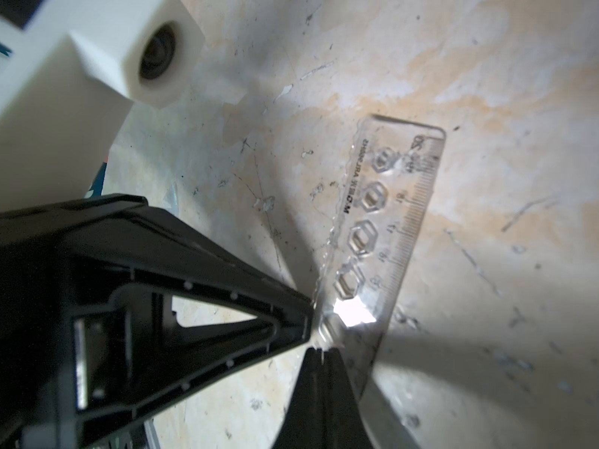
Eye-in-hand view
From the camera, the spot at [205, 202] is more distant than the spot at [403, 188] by ten centimetres.
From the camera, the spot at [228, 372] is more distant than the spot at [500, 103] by three centimetres.
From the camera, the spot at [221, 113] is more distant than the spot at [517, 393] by eleven centimetres.
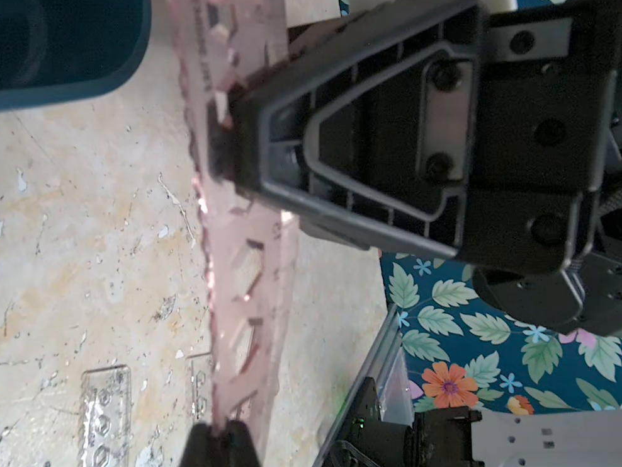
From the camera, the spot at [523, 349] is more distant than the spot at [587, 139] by sixty-nine centimetres.
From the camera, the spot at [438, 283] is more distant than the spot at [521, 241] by sixty-nine centimetres.
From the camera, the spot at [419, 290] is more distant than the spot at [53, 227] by sixty-four centimetres.
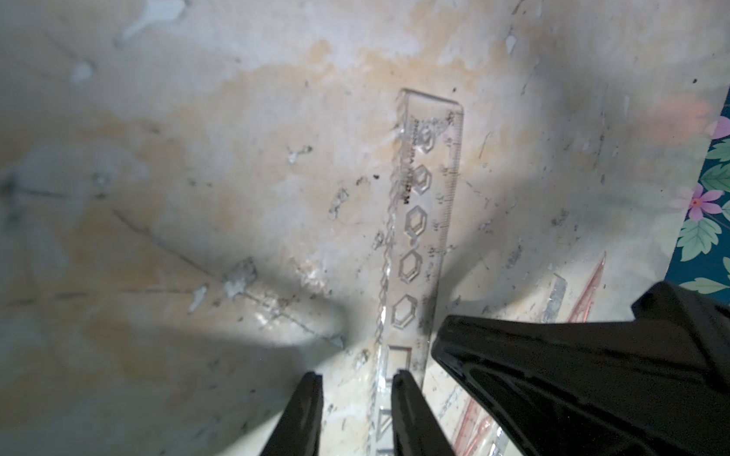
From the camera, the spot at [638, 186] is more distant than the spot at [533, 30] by sixteen centimetres.
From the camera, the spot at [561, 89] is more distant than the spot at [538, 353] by six centimetres.
